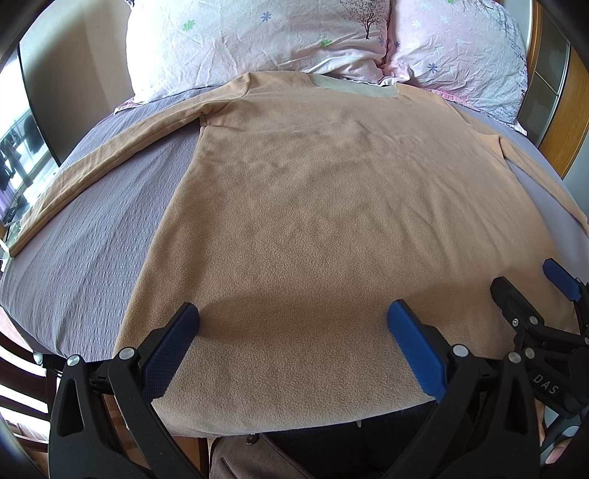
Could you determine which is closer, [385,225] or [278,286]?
[278,286]

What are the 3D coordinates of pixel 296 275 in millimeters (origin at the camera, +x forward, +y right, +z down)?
(121, 3, 19)

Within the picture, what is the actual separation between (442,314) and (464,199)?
0.116m

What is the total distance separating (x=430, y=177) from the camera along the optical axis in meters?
0.173

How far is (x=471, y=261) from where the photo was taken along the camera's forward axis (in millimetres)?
123

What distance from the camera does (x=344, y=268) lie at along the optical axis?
0.123m

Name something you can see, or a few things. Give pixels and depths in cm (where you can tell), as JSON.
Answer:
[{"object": "grey-purple textured bedsheet", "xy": [92, 250]}, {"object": "tan long-sleeved fleece shirt", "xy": [324, 228], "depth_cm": 13.9}]

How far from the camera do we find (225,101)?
0.228m

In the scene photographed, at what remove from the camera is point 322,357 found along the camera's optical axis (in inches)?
3.82

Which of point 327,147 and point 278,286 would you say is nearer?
point 278,286

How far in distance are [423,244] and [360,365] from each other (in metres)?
0.087

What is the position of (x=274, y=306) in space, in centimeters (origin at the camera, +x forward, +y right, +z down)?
(11.1, -0.9, 3.3)

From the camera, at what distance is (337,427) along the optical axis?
0.259 feet

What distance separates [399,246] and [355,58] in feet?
1.226

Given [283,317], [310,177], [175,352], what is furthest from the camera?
[310,177]

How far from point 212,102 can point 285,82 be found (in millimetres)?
150

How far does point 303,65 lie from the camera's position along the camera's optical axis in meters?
0.315

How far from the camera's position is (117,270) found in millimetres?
125
